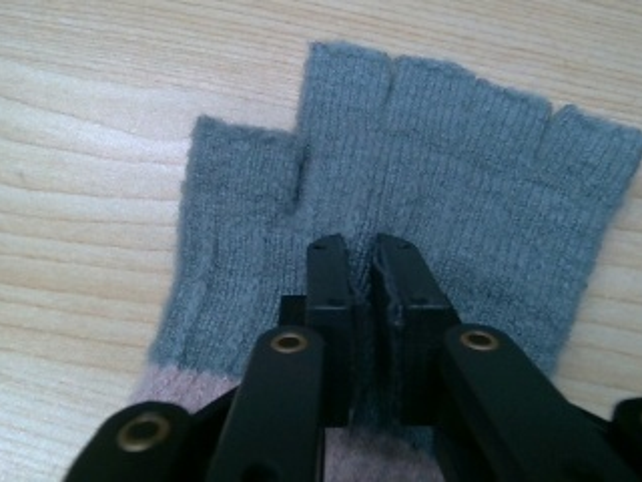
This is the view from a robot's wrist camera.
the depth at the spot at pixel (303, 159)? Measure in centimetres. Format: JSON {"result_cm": 11.2}
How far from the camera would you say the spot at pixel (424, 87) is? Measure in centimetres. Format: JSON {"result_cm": 12.1}
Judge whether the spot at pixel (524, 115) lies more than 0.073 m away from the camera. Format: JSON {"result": true}
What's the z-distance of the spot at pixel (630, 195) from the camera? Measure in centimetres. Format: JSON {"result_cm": 11.9}
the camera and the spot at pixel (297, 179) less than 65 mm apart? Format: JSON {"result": false}
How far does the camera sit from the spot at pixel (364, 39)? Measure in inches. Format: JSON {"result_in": 5.5}
